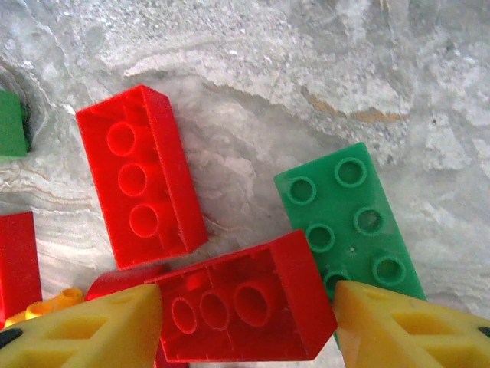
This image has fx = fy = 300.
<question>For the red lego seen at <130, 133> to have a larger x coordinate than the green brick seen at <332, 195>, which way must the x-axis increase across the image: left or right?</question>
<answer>left</answer>
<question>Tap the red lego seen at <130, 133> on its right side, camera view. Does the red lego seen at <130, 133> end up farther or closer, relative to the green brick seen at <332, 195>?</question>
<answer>farther</answer>
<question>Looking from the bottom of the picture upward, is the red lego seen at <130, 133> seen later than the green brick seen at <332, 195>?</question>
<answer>yes</answer>
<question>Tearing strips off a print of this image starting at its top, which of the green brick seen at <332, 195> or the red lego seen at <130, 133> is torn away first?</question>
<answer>the red lego</answer>
